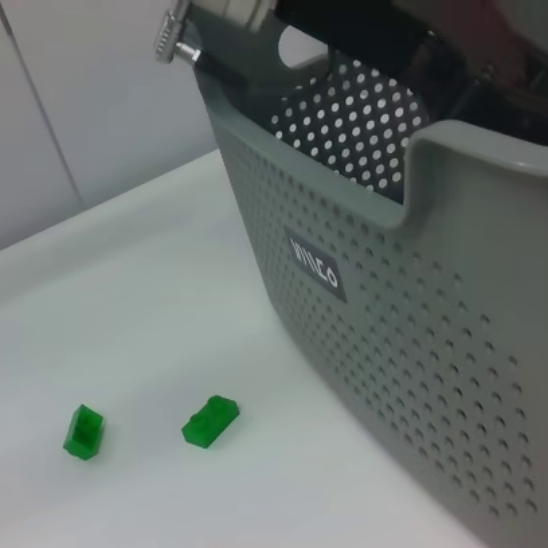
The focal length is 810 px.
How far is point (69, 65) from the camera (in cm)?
76.3
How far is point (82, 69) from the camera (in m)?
0.768
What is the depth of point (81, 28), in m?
0.753
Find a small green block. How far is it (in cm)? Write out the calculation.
Position in the image: (219, 413)
Endpoints: (190, 442), (228, 401)
Apparent span = √((228 - 190)² + (442 - 401)²) = 56 px
Real span ≈ 3.2 cm
Depth = focal length × real span / apparent span = 810 × 3.2 / 56 = 46.3 cm
